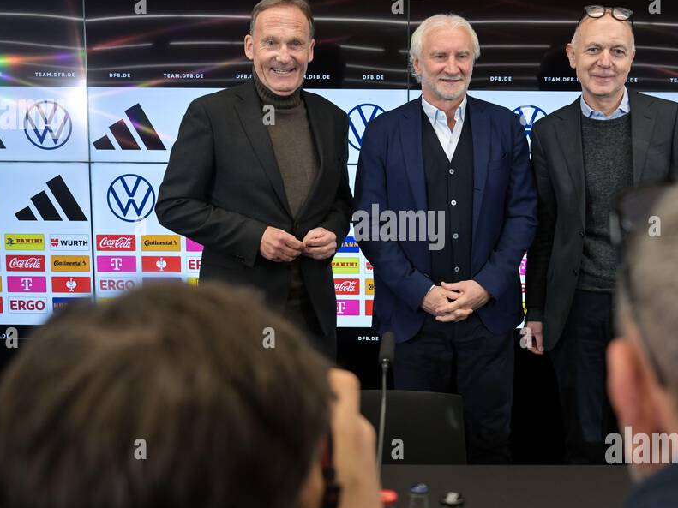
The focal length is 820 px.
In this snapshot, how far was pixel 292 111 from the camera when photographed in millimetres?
2994

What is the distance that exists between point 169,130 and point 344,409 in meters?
2.83

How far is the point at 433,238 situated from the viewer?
2.90 metres

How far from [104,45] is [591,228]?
2183mm

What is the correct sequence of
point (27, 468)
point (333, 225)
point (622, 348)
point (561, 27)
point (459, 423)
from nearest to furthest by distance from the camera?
point (27, 468), point (622, 348), point (459, 423), point (333, 225), point (561, 27)

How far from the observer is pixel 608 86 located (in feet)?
9.53

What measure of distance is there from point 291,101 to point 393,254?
0.68 metres

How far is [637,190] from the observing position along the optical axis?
826 mm

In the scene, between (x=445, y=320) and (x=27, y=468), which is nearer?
(x=27, y=468)

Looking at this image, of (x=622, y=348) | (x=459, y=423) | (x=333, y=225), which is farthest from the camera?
(x=333, y=225)

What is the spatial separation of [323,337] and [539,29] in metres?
1.63

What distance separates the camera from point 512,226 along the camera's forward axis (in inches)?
114

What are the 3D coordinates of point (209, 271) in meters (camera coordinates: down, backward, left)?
(0.06, -2.92, 0.45)

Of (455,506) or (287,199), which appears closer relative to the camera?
(455,506)

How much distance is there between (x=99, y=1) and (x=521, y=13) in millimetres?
1791

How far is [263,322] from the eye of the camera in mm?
693

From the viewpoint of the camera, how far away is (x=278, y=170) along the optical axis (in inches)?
114

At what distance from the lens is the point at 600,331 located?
288 cm

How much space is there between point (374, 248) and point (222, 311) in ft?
7.24

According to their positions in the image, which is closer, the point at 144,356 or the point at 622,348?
the point at 144,356

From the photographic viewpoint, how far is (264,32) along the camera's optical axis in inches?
114

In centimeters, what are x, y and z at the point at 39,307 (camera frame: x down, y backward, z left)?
(24, -373, 132)

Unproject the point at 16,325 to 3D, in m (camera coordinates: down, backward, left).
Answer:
(0.32, -3.74, 1.43)
